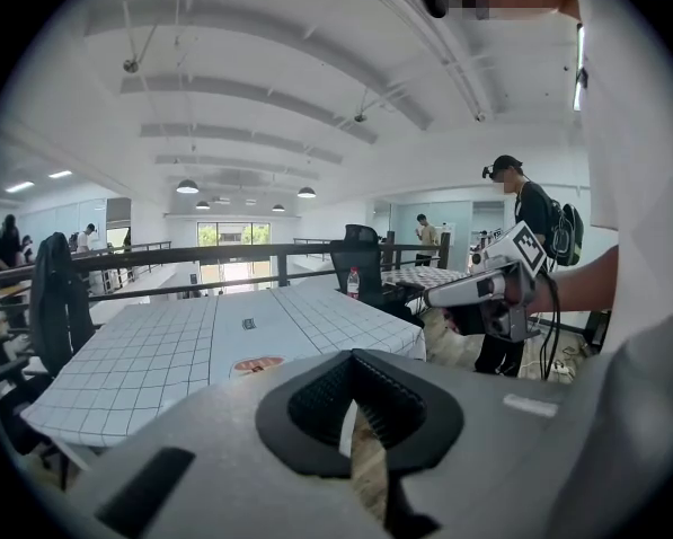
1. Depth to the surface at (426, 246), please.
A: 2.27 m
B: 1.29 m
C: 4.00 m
A
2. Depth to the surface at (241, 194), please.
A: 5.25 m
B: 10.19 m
A
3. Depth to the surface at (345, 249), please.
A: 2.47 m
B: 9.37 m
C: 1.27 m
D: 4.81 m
C
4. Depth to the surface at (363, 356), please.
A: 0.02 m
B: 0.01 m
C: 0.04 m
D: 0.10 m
D
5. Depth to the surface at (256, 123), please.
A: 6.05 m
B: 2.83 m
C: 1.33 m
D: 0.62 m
B
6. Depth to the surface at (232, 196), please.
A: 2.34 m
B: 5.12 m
B
